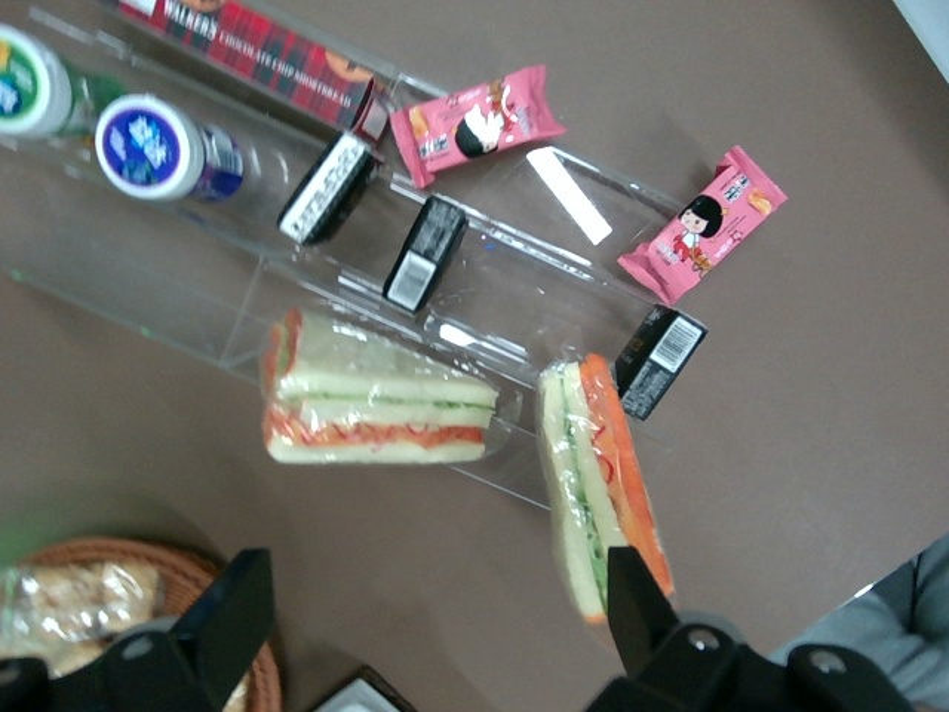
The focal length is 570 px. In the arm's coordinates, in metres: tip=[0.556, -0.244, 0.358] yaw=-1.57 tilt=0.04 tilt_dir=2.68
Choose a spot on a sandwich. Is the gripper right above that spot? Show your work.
Sandwich: pixel (602, 484)
Going straight down, the gripper lands at: (472, 391)
Offset right in the picture ~ 0.071 m
Offset up in the picture ~ -0.045 m
Picture right, in the arm's axes = (cos(yaw), sin(yaw)) = (cos(-1.57), sin(-1.57)) = (0.001, -1.000)
Picture up, in the arm's axes = (-sin(yaw), cos(yaw)) = (1.000, 0.001)
Move = offset right * picture right + offset up * picture up = 0.071 * (0.001, -1.000) + (-0.045) * (1.000, 0.001) = (-0.045, -0.071) m
Target = tip + move = (0.556, -0.244) + (-0.045, -0.071) = (0.511, -0.315) m
Length of the move = sqrt((-0.045)**2 + (-0.071)**2) = 0.084 m
Lined up (within 0.02 m)? 0.084 >= 0.02, so no
